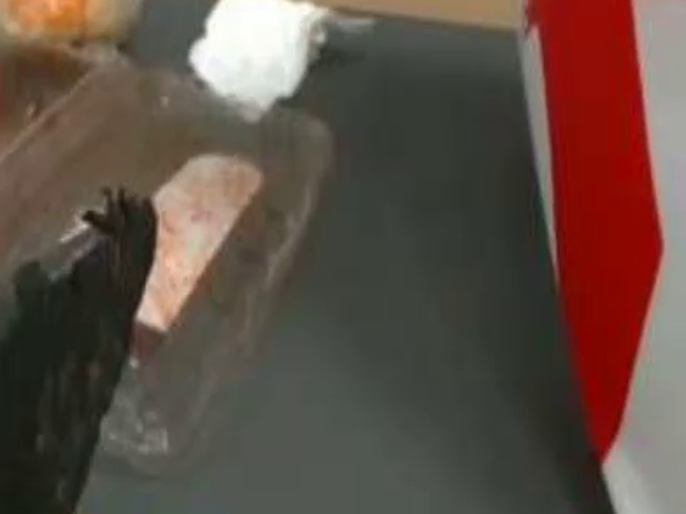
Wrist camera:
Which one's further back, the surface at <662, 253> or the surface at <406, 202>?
surface at <406, 202>
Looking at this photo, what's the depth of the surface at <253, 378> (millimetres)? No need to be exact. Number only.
309
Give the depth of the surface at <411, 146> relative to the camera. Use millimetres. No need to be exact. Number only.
441
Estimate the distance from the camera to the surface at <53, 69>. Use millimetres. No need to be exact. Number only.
456
